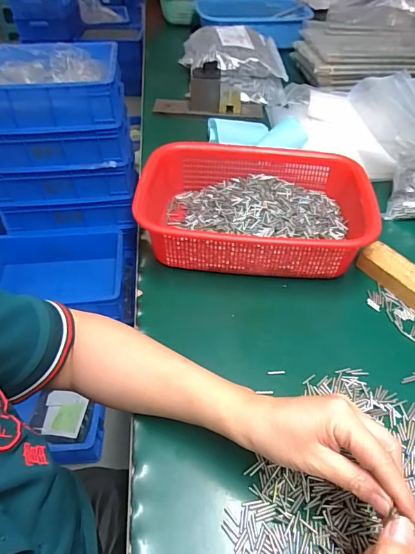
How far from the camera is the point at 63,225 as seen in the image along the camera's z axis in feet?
4.18

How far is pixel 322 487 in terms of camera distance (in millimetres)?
310

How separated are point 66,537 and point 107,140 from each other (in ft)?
3.39

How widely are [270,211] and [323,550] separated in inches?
15.15

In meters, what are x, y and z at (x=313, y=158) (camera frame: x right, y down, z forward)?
(0.151, -0.161, 0.586)

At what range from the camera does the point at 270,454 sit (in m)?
0.27

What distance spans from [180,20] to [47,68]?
40.1 cm

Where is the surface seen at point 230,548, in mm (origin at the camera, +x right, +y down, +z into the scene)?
(18, 210, 280)

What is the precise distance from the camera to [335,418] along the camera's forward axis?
253mm

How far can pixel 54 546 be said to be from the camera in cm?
24.4

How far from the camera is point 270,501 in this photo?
303 mm

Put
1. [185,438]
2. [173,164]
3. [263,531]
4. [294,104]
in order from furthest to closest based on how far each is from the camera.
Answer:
[294,104] > [173,164] > [185,438] > [263,531]

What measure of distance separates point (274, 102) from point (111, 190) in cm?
55.1

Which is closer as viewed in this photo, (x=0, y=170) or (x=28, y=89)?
(x=28, y=89)

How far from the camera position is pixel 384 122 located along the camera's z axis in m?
0.60

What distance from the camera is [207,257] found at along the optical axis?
0.49 meters

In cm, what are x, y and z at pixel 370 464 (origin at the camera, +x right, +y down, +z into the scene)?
(10.5, 12.1, 23.8)

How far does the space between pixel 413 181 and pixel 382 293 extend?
0.672 feet

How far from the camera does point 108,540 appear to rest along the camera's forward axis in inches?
16.57

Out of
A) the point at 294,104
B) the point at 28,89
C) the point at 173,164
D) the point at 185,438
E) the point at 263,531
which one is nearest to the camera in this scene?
the point at 263,531

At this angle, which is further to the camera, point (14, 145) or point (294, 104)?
point (14, 145)

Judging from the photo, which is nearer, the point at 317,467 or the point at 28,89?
the point at 317,467

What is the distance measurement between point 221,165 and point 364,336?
1.061 ft
